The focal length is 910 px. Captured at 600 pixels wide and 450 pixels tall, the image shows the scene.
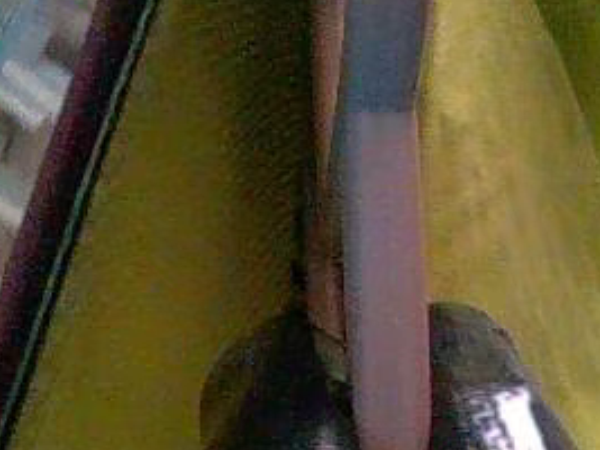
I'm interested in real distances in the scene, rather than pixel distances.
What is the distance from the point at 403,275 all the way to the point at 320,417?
0.013 m

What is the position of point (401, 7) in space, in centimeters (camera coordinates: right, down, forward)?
(0.8, -1.6, 7.0)

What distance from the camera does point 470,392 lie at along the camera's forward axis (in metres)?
0.068

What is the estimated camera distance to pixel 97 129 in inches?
2.88

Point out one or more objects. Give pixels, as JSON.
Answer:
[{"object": "hanger", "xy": [385, 48]}]

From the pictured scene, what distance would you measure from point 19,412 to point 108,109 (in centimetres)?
2.6

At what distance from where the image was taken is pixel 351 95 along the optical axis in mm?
72

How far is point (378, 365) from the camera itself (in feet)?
0.225

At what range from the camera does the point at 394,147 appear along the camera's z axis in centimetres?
7.1

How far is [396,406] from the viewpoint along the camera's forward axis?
2.68 inches

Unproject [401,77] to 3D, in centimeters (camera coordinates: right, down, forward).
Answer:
(0.8, -1.1, 7.1)

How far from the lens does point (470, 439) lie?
65 mm

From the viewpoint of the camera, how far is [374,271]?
7.0 centimetres
